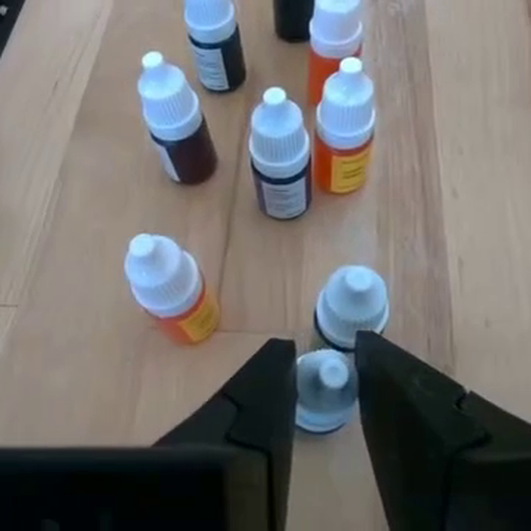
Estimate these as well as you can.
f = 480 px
Grasp planning: width of the small white-capped bottle near (174,297) (centimeters)?
1.7 cm
Would the tiny white-capped bottle near (347,103) go between two walls 4 cm apart?
Yes
Please tell me the depth of the small white-capped bottle near (174,297) as seen from the camera. Give it in centimeters.
12.0 cm
what depth is the tiny white-capped bottle near (347,103) at
Give it in centimeters.
13.3 cm
